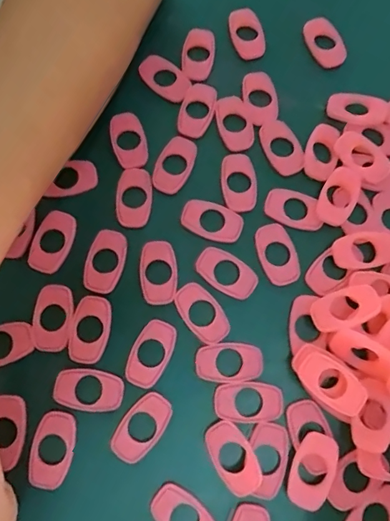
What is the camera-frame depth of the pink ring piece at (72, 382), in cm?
21.9
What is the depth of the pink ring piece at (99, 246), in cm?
23.9
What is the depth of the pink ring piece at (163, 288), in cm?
23.6
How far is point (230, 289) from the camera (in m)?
0.234
